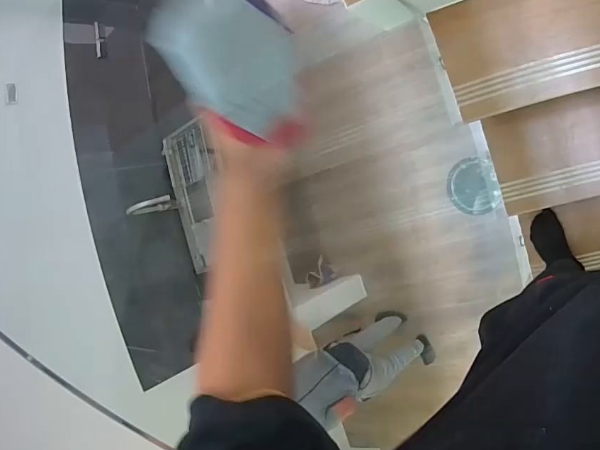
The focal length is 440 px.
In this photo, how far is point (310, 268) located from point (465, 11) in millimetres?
2181

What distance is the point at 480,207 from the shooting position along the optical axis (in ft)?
6.884

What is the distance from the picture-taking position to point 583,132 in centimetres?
85.8

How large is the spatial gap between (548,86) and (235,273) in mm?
768

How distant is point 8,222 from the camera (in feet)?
6.044

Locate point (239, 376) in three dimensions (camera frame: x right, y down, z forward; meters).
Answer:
(-0.053, 0.124, 0.348)

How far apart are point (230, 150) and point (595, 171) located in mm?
885

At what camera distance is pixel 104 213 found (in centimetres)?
211.4

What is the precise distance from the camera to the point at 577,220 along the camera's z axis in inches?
40.69

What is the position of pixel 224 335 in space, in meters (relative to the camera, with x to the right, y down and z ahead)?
(-0.066, 0.093, 0.362)

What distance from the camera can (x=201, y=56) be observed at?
0.343 metres

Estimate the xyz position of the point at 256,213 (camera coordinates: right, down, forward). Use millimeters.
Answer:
(-38, -10, 378)

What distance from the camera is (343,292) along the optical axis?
2.566 metres

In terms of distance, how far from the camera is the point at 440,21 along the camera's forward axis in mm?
866

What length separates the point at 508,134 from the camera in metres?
0.962
